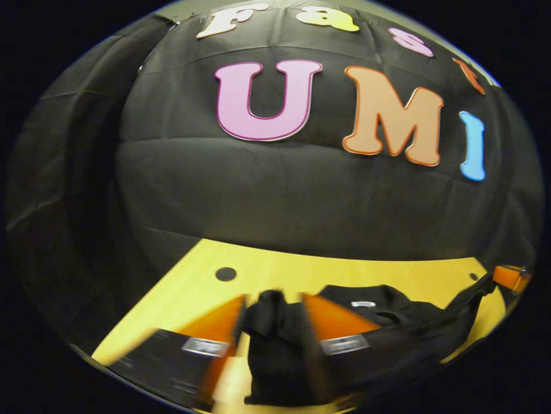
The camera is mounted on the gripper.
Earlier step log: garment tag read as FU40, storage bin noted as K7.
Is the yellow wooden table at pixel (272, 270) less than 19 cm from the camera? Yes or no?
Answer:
No.
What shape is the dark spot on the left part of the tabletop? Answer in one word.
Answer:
Round
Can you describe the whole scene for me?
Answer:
A wide fisheye view shows a gripper with orange fingers holding part of a black garment or cloth over a yellow wooden table. Behind it hangs a dark cloth backdrop decorated with large colourful letters. The corners of the picture are black because of the round lens.
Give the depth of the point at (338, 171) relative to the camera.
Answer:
Somewhere near 42.7 cm.
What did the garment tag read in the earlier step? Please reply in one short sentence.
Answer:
The garment tag read FU40.
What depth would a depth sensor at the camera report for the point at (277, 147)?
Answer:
Roughly 42.6 cm.
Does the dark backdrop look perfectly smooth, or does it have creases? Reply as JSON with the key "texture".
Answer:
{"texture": "creased"}
